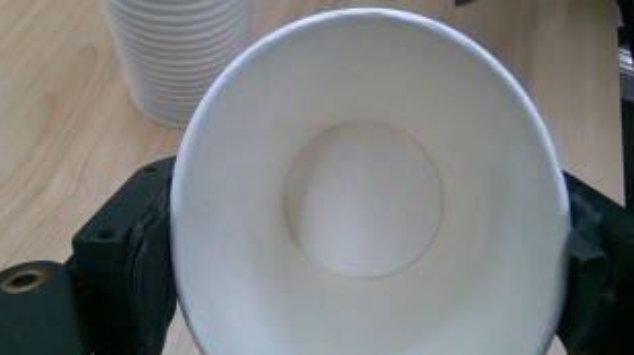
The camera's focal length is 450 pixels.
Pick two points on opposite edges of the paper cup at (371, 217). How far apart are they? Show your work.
Physical size ≈ 7.1 cm
Opposite edges: (171, 217), (567, 217)
Size in pixels = 567 - 171 = 396 px
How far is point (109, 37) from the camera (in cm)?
28.4
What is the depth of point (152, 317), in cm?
7.7
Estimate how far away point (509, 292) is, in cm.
8.6
